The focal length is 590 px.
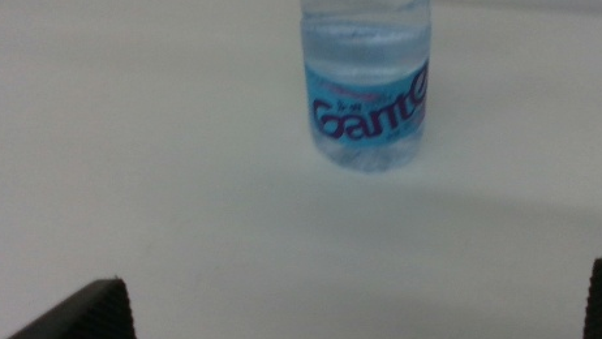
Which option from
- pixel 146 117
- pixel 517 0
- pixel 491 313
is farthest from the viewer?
pixel 517 0

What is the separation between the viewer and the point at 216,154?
1.147 feet

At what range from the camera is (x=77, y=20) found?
48.2cm

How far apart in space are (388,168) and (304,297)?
0.300ft

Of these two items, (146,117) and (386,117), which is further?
(146,117)

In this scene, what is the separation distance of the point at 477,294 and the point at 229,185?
5.68 inches

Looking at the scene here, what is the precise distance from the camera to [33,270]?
0.958ft

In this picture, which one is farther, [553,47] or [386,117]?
[553,47]

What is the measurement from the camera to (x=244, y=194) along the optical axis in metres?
0.32

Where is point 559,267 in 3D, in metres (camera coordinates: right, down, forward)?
(0.121, 0.046, 0.271)

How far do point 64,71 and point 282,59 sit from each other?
0.15m

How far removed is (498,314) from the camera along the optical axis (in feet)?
0.83

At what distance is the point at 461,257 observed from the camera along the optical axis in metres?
0.28

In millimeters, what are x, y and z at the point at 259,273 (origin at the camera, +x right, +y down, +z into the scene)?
(-19, 49, 281)

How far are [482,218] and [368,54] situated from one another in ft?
0.34

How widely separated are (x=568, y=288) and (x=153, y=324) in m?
0.19

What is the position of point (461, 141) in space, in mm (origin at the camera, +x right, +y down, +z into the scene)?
(95, -17, 345)

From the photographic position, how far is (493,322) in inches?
9.91

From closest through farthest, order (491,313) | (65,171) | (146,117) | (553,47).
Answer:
(491,313)
(65,171)
(146,117)
(553,47)

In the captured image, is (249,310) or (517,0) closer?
(249,310)

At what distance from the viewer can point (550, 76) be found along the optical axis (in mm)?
393

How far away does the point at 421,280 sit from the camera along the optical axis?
0.27 metres

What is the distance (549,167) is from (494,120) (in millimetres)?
49
